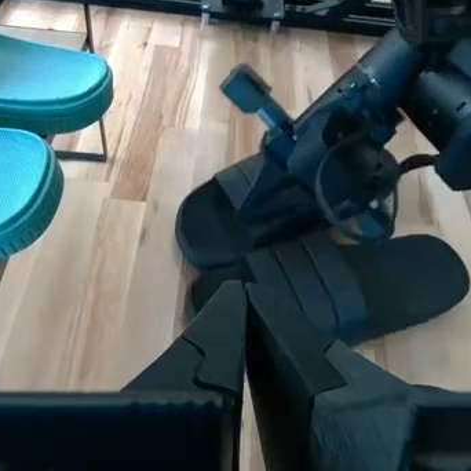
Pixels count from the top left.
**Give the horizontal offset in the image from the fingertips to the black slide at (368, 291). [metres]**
Right: 0.125 m

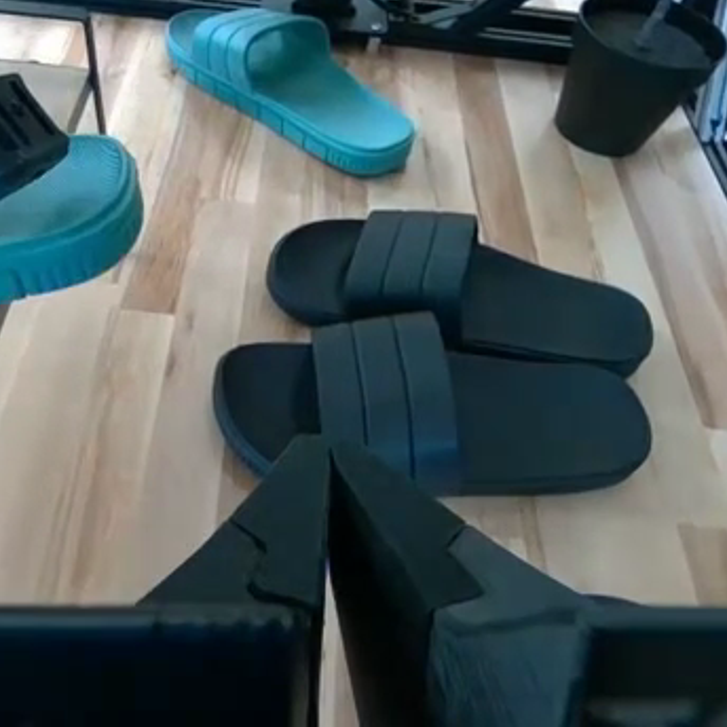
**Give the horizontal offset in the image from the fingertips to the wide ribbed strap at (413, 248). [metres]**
Right: 0.077 m

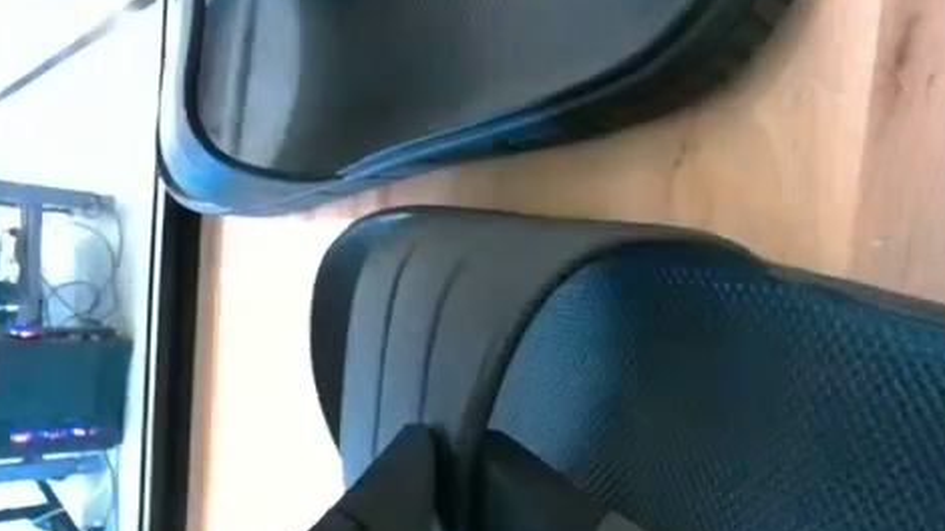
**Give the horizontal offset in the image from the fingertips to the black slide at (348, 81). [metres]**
Left: 0.028 m

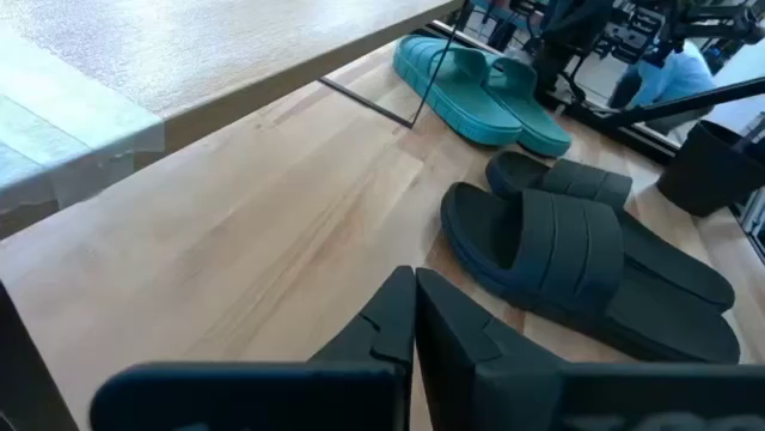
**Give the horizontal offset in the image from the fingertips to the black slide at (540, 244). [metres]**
Right: 0.101 m

